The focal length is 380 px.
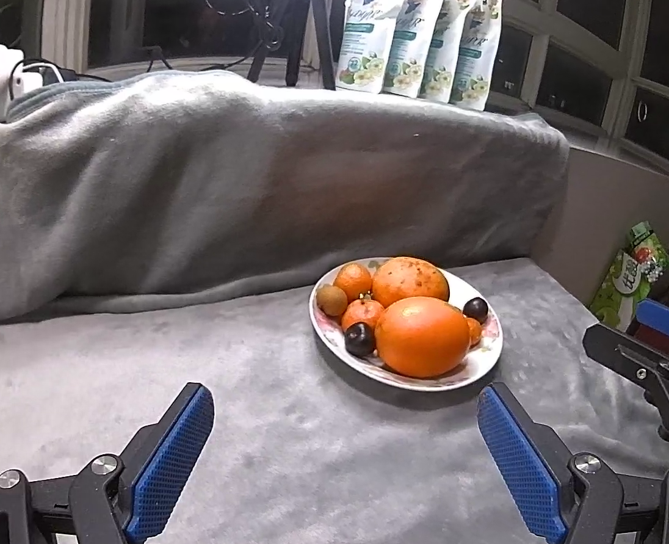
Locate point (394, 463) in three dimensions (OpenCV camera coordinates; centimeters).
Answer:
(4.1, 13.2, 23.2)

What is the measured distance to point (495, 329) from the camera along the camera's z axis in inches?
12.79

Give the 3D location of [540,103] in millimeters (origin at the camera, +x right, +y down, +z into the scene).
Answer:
(861, -720, 1296)

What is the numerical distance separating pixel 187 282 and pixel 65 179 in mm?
161

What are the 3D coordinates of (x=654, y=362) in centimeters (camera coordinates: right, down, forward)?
(13.8, 3.8, 11.4)

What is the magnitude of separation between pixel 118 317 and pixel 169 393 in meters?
0.113

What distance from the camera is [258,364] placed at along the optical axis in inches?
11.74

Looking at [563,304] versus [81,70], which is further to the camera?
[81,70]

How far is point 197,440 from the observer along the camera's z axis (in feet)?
0.330

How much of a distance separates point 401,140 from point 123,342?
1.066ft

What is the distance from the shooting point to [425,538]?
0.182m

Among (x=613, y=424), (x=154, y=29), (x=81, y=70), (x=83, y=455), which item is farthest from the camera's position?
(x=154, y=29)

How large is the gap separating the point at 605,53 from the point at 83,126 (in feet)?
6.468

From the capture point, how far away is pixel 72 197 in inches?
10.08

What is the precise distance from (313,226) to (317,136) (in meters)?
0.092

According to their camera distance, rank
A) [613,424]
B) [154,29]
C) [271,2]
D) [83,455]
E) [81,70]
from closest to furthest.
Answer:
1. [83,455]
2. [613,424]
3. [271,2]
4. [81,70]
5. [154,29]

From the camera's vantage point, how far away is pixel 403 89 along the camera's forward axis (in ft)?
1.673

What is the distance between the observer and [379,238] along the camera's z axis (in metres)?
0.414

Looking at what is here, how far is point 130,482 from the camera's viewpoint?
6.6cm

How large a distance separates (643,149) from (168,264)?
2.108 meters

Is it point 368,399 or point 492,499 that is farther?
point 368,399

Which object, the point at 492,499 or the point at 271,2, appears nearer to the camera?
the point at 492,499

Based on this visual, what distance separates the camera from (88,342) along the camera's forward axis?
286mm
